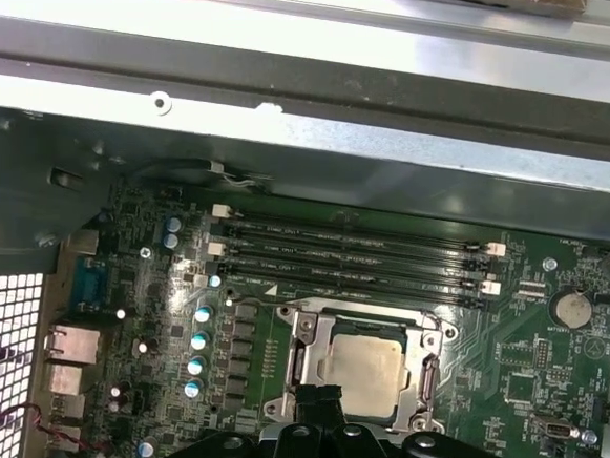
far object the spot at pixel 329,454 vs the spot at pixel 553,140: The spot at pixel 329,454
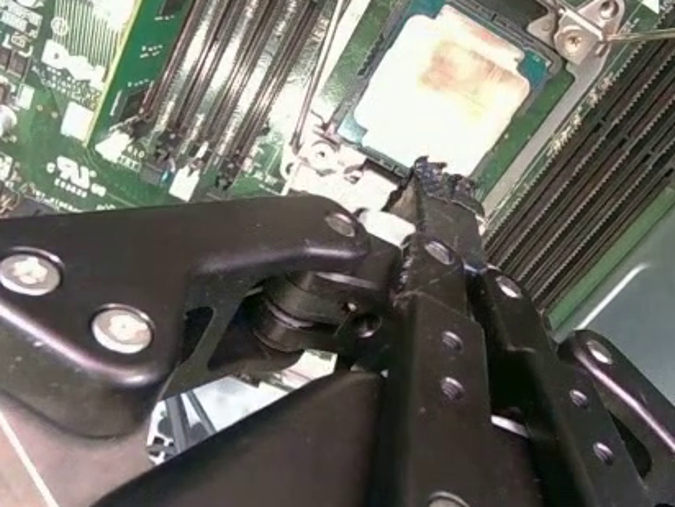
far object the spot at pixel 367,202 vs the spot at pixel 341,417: The spot at pixel 367,202
